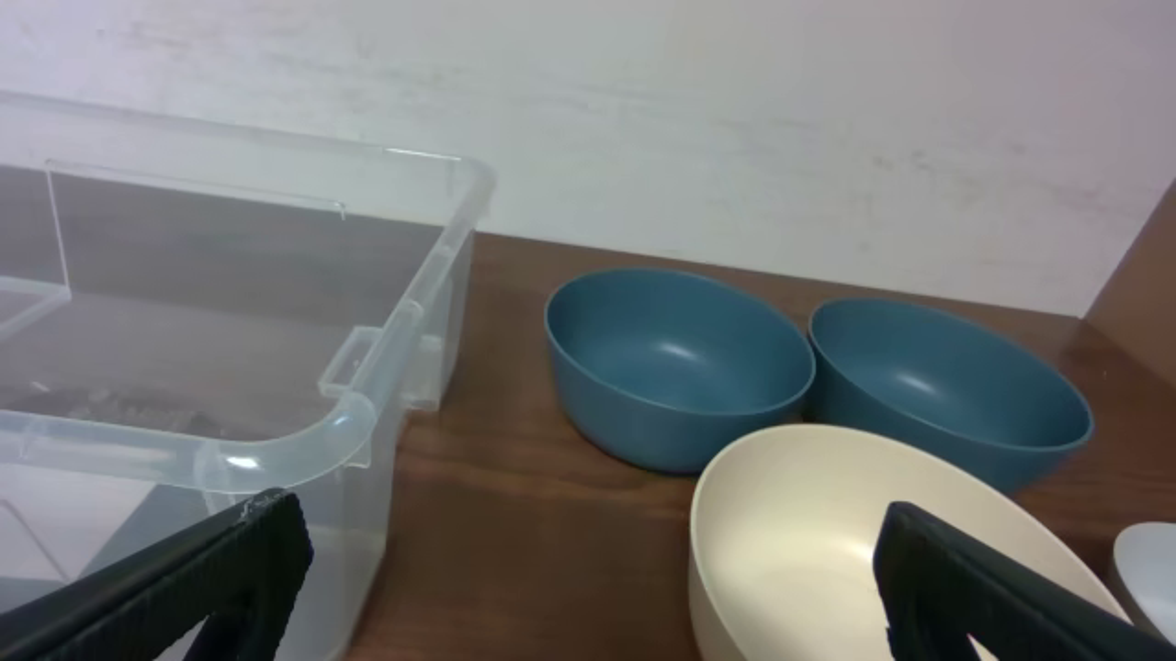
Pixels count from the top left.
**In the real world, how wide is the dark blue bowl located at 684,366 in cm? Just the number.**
16

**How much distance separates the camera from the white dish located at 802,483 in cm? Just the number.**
30

